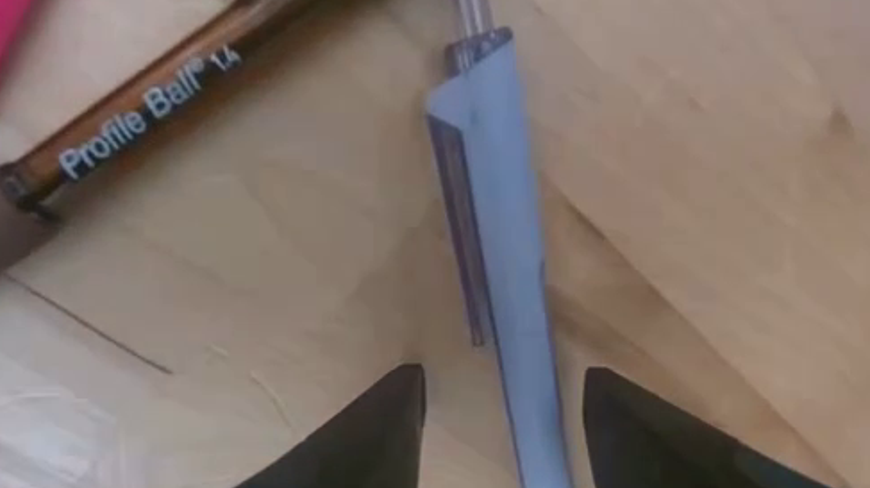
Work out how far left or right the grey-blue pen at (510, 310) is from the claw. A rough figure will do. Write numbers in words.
left two millimetres
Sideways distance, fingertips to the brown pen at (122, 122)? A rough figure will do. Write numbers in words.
left fifty-six millimetres
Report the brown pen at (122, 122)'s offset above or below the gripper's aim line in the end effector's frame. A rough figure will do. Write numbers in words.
up fifty millimetres
